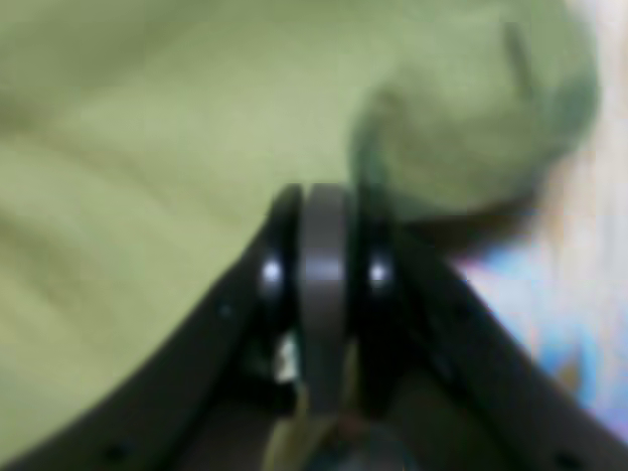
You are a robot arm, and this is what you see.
[request] Depth estimate for the spot at pixel x=492, y=294, please. No need to be exact. Tell me briefly.
[reply] The camera is 17 cm from the spot at pixel x=492, y=294.
[request] Could you work out the distance between the spot at pixel x=573, y=247 and the spot at pixel x=443, y=373? No need to be exact. Tell me briefly.
[reply] Looks like 11 cm.
[request] What distance is the spot at pixel x=573, y=247 from the camera at? No need to be exact. Tell me briefly.
[reply] That's 16 cm.
[request] Depth of the spot at pixel x=328, y=210 from the viewer? No need to be exact. Tell me briefly.
[reply] It's roughly 10 cm from the lens.
[request] Between the spot at pixel x=567, y=202 and the spot at pixel x=486, y=379, which is nearer the lens? Tell me briefly.
[reply] That would be the spot at pixel x=486, y=379.
[request] how far away is the spot at pixel x=500, y=268 from the camera in this shot
No need to be exact. Tell me briefly.
[reply] Its depth is about 17 cm.
